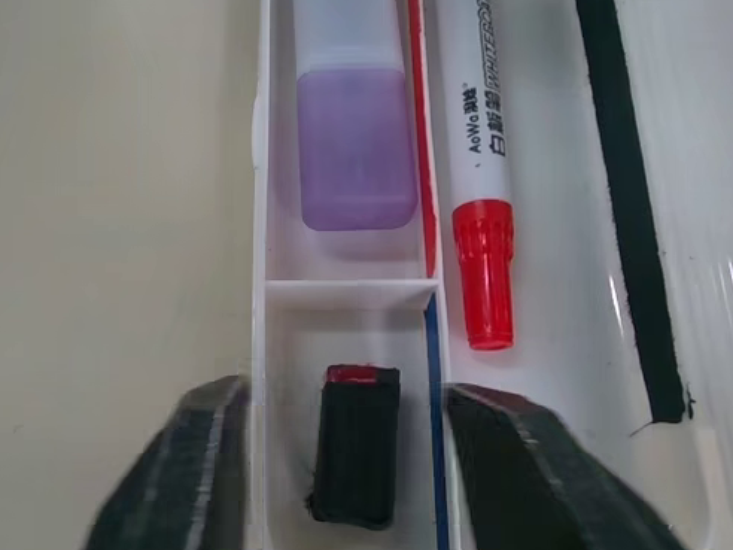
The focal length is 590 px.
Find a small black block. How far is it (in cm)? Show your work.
Pixel: (356, 443)
Endpoints: (348, 523), (368, 365)
Size in pixels = sqrt((368 - 348)^2 + (523 - 365)^2) = 159 px
Actual size: about 3.1 cm
Depth = focal length * actual size / size in pixels = 590 * 3.1 / 159 = 11.5 cm
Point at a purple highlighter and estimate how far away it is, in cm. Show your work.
Pixel: (356, 118)
Endpoints: (297, 105), (407, 99)
Size in pixels = sqrt((407 - 297)^2 + (105 - 99)^2) = 110 px
Actual size: about 2.5 cm
Depth = focal length * actual size / size in pixels = 590 * 2.5 / 110 = 13.4 cm
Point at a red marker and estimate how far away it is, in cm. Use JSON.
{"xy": [476, 201], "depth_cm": 12.8}
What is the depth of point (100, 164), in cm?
14.5
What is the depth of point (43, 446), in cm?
12.8
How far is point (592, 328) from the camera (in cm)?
13.4
